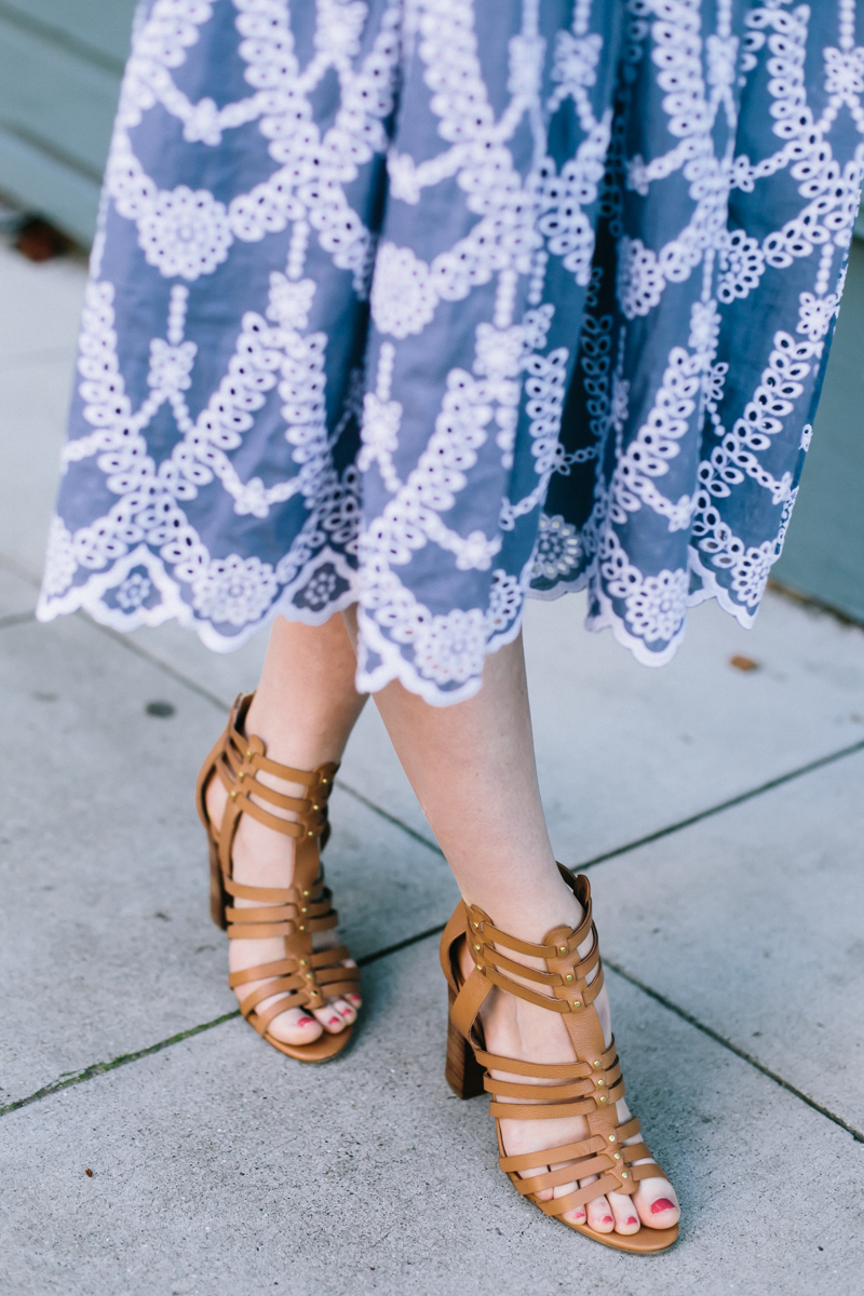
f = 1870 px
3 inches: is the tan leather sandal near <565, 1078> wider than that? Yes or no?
yes
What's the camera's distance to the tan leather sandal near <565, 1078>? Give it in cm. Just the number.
110.7
